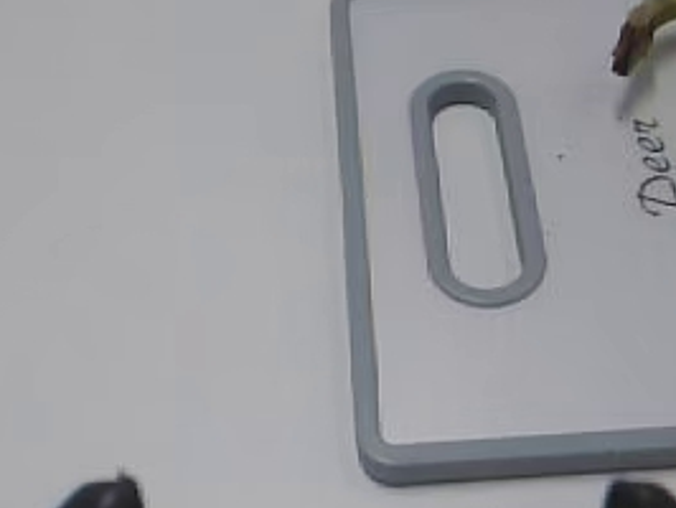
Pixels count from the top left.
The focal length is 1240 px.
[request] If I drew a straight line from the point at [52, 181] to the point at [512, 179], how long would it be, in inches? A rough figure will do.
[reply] ~7 inches
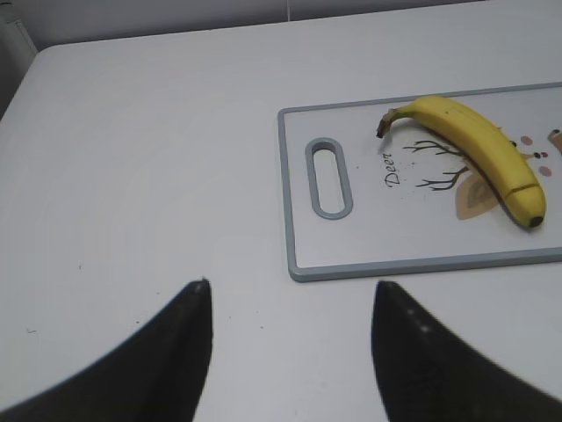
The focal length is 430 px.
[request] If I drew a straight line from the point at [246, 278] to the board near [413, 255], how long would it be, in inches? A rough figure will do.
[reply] ~6 inches
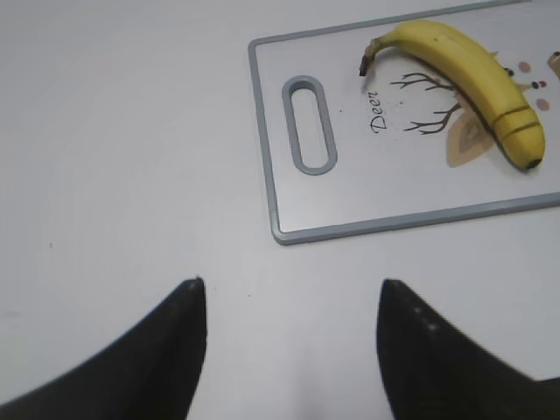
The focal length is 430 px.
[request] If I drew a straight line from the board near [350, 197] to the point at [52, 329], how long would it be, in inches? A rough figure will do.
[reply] ~10 inches
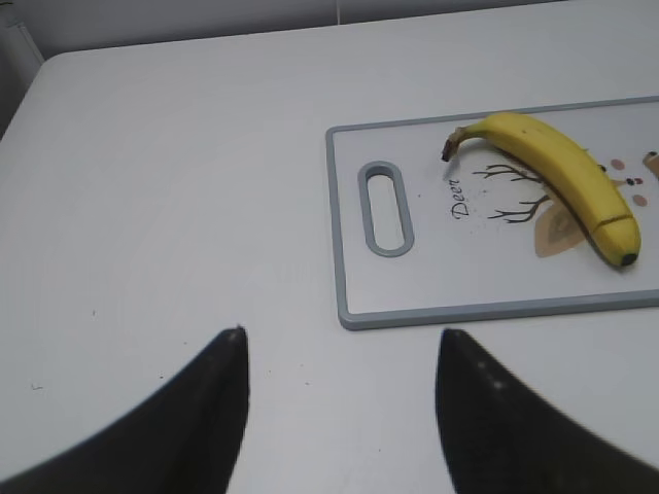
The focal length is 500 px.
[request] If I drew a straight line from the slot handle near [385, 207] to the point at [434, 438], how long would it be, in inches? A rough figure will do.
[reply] ~8 inches
